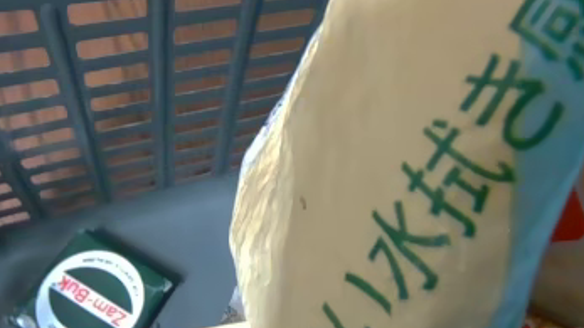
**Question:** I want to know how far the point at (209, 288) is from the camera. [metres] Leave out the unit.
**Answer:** 0.380

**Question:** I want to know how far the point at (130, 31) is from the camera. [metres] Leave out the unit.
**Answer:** 0.217

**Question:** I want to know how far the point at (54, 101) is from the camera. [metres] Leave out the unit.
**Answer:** 0.246

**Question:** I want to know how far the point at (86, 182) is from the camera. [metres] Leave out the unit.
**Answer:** 0.333

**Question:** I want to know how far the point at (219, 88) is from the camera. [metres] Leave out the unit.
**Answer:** 0.281

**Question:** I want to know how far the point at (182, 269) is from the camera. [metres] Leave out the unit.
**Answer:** 0.380

